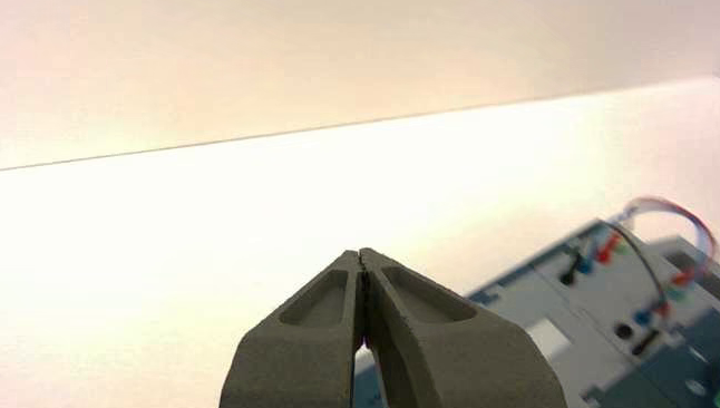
Does the point at (580, 290) lie farther from the camera than the point at (113, 272)?
A) Yes B) No
B
which is deeper the point at (285, 22) or the point at (441, 334)
A) the point at (285, 22) B) the point at (441, 334)
A
Which is nearest the camera out of the point at (79, 381) and the point at (675, 87)?
A) the point at (675, 87) B) the point at (79, 381)
B
What depth does the camera see the point at (546, 166) at?
A) 65 centimetres B) 42 centimetres
A
Length of the straight line joining the point at (675, 87) and the point at (441, 334)?
A) 150 centimetres B) 88 centimetres
B
